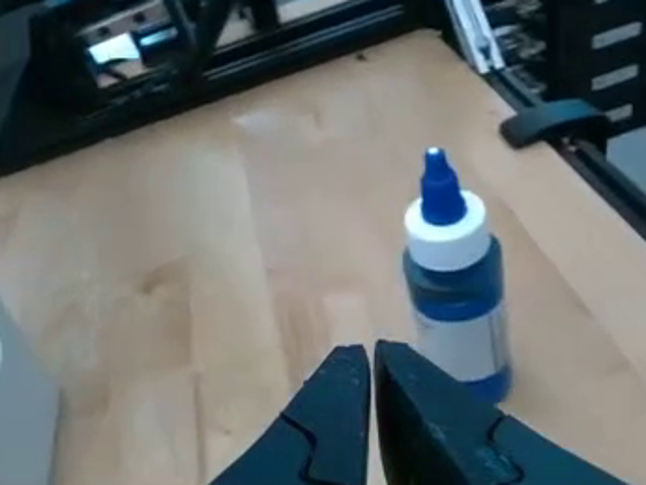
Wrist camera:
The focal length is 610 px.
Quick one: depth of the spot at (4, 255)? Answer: 441 millimeters
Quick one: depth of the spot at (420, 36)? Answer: 531 millimeters
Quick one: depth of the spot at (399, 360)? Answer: 96 millimeters
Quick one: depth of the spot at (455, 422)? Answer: 73 millimeters
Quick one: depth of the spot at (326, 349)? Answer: 297 millimeters
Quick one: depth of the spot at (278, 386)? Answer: 288 millimeters
